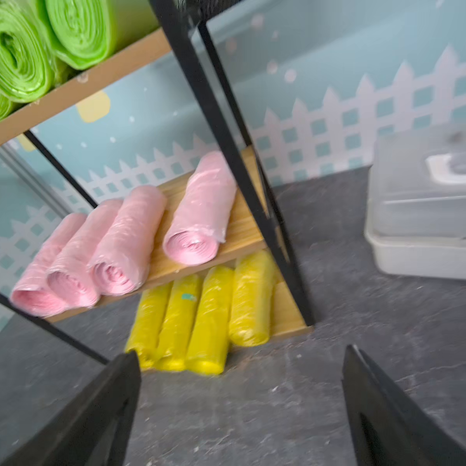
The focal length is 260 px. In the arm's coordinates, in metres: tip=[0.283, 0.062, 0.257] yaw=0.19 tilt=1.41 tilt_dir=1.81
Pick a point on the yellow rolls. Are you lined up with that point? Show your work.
Yellow rolls: at (250, 319)
Where the gripper would land if lowered vertically: below the image
Error right in the image ≈ -0.048 m
Error up in the image ≈ 0.166 m
Image right, in the arm's axes = (cos(yaw), sin(yaw)) = (cos(0.19), sin(0.19)) = (0.982, 0.189)
Image up, in the arm's axes = (-sin(yaw), cos(yaw)) = (-0.189, 0.982)
Move = error right × image right + error up × image up = -0.048 × (0.982, 0.189) + 0.166 × (-0.189, 0.982) = (-0.079, 0.154) m
New position = tip + move = (0.283, 0.062) + (-0.079, 0.154) = (0.204, 0.216) m
Distance to move = √((-0.079)² + 0.154²) = 0.173 m
Lined up (within 0.02 m)? 0.173 ≥ 0.02, so no
